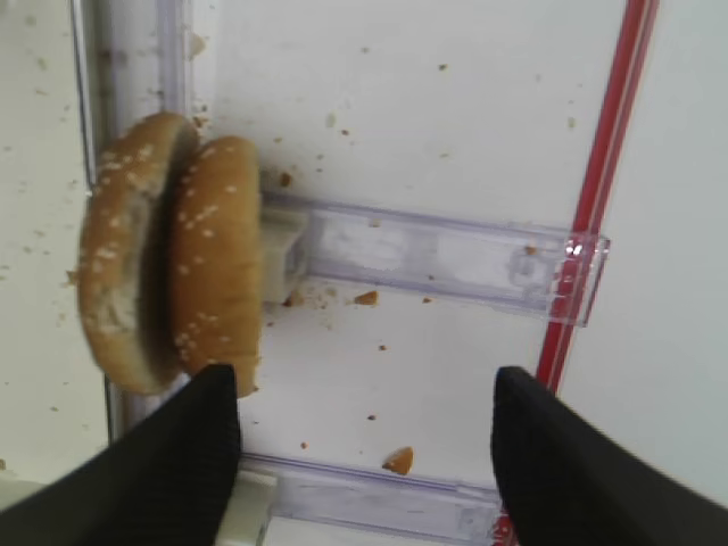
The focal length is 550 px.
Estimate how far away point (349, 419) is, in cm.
25.9
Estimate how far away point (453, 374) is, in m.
0.247
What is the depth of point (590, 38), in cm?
19.5
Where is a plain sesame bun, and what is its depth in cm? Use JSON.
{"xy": [122, 262], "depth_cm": 14.0}
